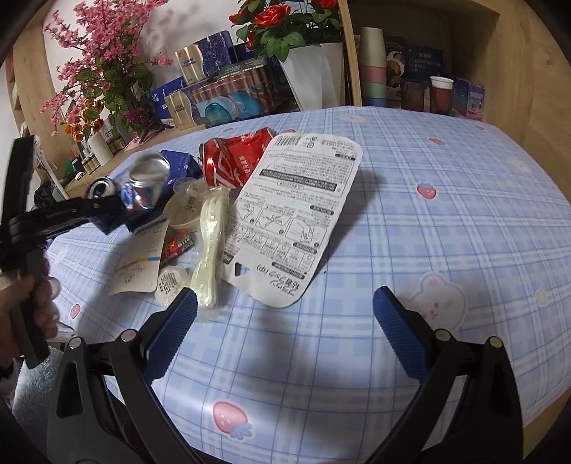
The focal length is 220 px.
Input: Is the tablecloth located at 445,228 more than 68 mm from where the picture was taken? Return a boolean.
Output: true
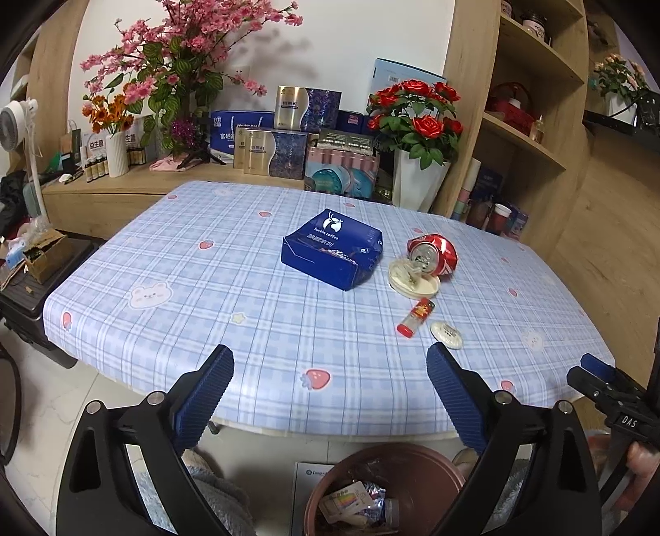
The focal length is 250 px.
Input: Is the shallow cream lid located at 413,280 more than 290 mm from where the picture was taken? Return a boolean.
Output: true
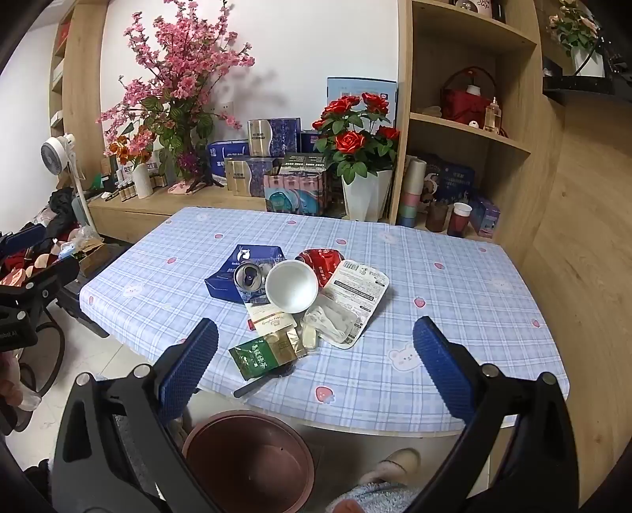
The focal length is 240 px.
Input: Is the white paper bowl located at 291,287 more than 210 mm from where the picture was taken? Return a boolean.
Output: true
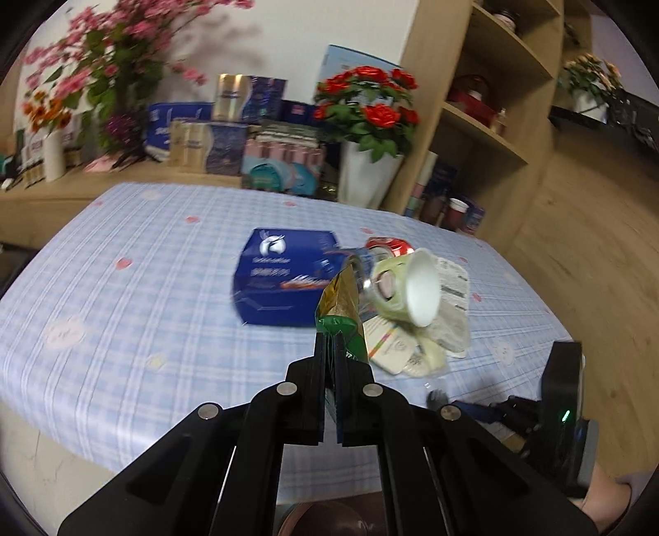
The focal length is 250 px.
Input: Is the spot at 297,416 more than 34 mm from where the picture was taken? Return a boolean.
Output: true
